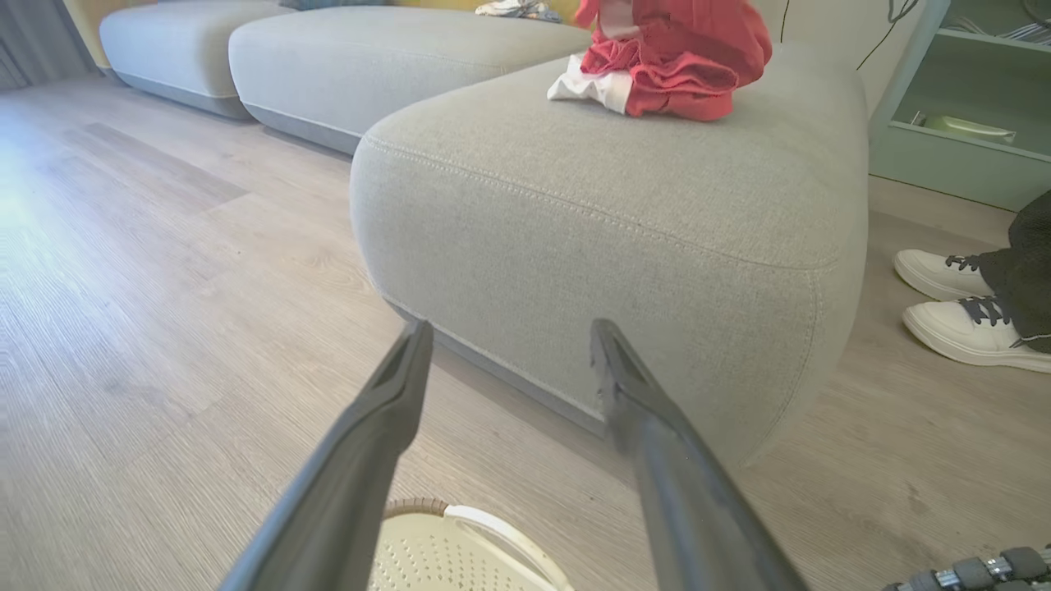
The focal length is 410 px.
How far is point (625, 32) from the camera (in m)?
0.396
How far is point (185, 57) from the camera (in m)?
1.387
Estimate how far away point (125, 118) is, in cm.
159.0
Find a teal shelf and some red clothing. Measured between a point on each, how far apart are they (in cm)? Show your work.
Teal shelf: pixel (961, 98), depth ≈ 111.8 cm
Red clothing: pixel (674, 71), depth ≈ 37.7 cm
Offset in the image plane ≈ 121.6 cm
Depth offset = 111.8 - 37.7 = 74.1 cm
Straight-line distance = √(offset in the image plane² + depth offset²) = √(121.6² + 74.1²) = 142.4 cm
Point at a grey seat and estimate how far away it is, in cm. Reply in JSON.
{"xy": [615, 205], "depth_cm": 33.1}
